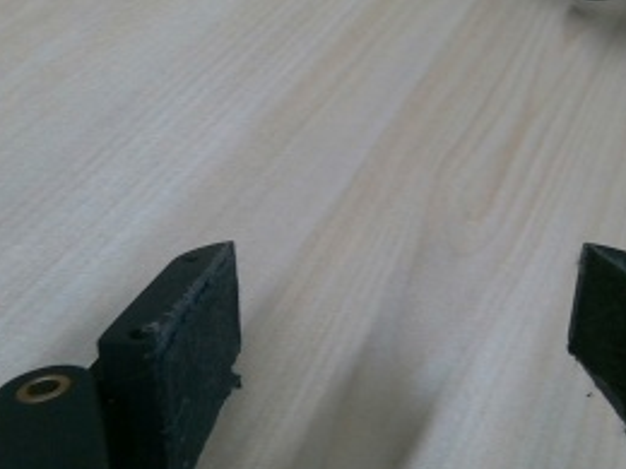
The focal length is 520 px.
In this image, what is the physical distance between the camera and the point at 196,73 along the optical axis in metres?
0.15

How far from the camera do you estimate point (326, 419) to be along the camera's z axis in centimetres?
11.7

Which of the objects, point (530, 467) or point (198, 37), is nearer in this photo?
point (530, 467)

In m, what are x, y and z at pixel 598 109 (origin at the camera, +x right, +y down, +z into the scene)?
(0.110, -0.048, 0.193)

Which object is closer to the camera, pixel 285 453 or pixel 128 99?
pixel 285 453

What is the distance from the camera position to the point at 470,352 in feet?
0.44

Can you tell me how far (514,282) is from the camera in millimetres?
147

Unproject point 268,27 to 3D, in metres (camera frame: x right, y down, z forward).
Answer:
(-0.013, -0.063, 0.163)

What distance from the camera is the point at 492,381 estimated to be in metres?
0.13

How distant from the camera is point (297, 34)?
0.541ft

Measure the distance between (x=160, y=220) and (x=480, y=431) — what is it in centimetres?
9.3

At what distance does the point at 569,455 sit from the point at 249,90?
0.432ft

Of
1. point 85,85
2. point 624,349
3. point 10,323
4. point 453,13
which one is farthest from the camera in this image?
point 453,13

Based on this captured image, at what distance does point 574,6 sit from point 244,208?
0.592 feet

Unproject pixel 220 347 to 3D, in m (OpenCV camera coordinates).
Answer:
(-0.015, 0.019, 0.087)

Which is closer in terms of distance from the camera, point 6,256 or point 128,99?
point 6,256

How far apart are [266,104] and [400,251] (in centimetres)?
5.6

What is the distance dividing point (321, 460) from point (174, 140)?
0.280ft

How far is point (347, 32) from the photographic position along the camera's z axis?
0.17 m

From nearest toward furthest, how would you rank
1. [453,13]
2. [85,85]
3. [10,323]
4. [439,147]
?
[10,323] → [85,85] → [439,147] → [453,13]

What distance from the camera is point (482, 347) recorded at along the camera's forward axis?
13.5 centimetres

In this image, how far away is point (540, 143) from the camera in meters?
0.17
